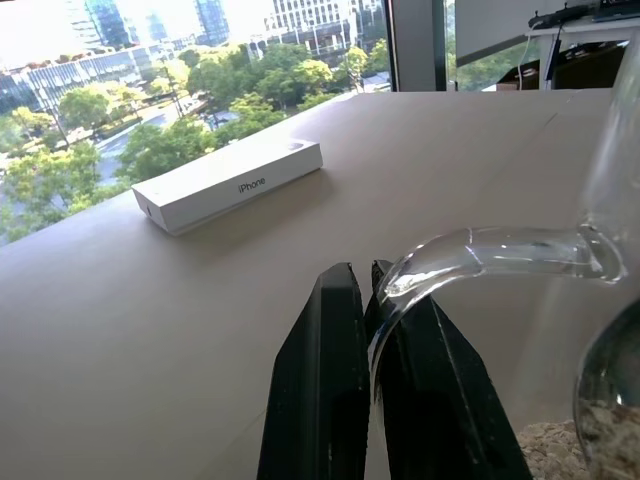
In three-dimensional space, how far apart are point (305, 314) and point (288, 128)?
approx. 52.7 cm
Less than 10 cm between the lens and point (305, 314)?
yes
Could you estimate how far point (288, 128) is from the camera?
approx. 56.9 cm
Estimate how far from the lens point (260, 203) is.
approx. 35.1 cm
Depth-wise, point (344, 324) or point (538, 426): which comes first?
point (344, 324)
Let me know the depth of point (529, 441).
approx. 10.8 cm
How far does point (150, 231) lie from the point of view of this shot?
approx. 35.1 cm
